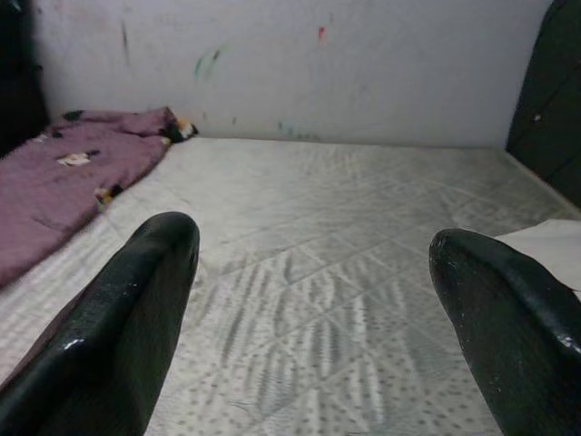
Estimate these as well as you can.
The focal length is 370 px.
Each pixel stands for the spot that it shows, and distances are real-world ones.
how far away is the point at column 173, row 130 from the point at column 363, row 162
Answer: 26.8 inches
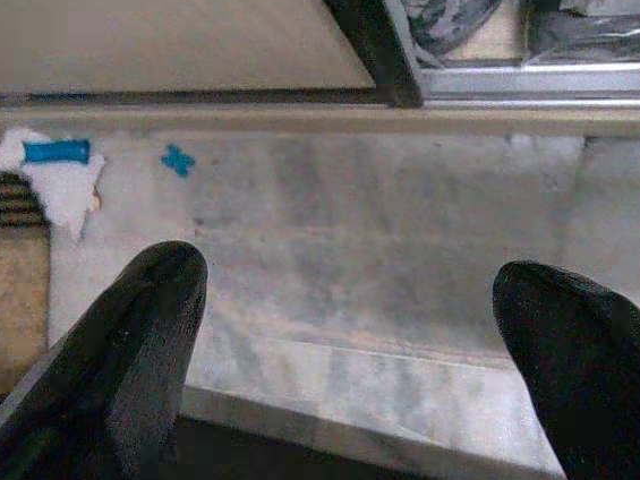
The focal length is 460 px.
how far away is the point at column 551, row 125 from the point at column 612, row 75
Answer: 3.4 inches
